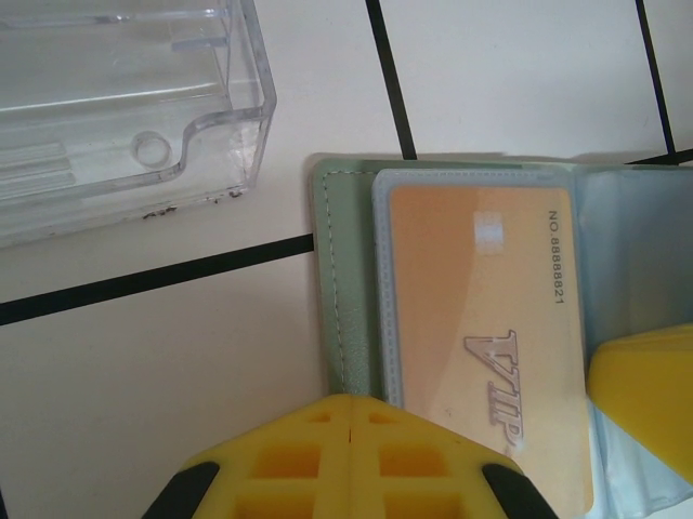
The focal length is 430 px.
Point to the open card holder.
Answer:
(344, 314)

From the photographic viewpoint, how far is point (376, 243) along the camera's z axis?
0.322 ft

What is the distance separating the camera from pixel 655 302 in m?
0.13

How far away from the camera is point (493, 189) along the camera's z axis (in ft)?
0.35

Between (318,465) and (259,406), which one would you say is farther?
(259,406)

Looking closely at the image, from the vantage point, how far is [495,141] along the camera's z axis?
0.12 meters

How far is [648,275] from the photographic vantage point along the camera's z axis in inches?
5.00

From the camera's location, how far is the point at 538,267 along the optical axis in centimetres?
10.9

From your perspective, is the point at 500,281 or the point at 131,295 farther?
the point at 500,281

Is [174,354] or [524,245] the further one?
[524,245]

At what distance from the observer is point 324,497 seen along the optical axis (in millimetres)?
57

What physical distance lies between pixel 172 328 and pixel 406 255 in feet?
0.17

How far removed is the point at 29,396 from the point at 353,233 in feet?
0.23

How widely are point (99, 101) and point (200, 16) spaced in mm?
29

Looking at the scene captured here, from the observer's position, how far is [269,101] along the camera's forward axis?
0.10m

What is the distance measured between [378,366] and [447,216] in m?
0.04

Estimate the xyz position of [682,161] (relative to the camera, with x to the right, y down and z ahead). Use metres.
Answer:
(0.115, -0.034, 0.144)

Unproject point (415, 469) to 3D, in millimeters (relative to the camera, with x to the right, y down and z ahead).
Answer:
(12, 36, 74)
